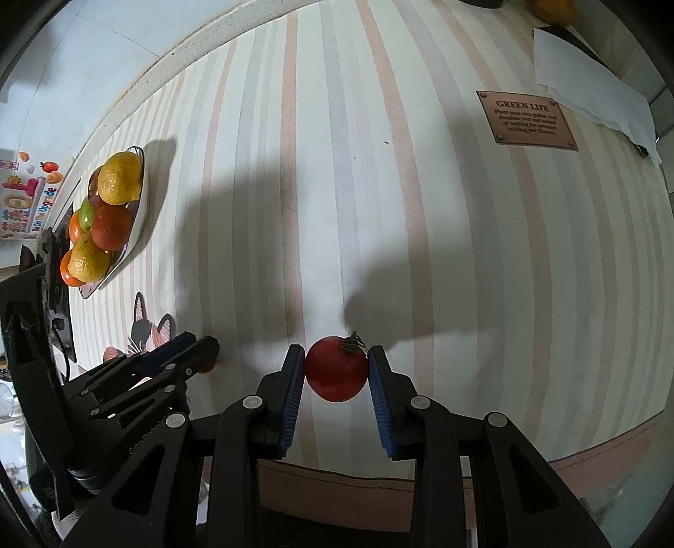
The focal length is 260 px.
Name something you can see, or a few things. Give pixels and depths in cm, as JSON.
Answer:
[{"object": "stemmed red fruit", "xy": [337, 374], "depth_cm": 11.2}]

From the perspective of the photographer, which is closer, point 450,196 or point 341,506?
point 450,196

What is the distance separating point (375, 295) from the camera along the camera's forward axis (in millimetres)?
154

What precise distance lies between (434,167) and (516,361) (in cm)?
13.0

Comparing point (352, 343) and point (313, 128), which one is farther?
point (313, 128)

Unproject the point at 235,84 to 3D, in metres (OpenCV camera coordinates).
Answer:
(-0.104, -0.210, 0.195)

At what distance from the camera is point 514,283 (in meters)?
0.128

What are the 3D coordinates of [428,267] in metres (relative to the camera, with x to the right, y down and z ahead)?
(0.054, -0.011, 0.145)

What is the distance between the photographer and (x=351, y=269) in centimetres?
15.9

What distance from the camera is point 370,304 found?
0.156 meters

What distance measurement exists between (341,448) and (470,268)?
14.9cm

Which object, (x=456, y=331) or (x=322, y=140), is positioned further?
(x=322, y=140)

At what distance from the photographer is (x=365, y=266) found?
15.6 centimetres

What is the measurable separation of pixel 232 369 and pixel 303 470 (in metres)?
0.102

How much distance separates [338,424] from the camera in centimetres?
16.2

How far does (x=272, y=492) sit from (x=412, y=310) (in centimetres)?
21.0

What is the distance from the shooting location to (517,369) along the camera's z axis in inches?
4.96

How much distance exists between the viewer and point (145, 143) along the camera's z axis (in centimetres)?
24.6
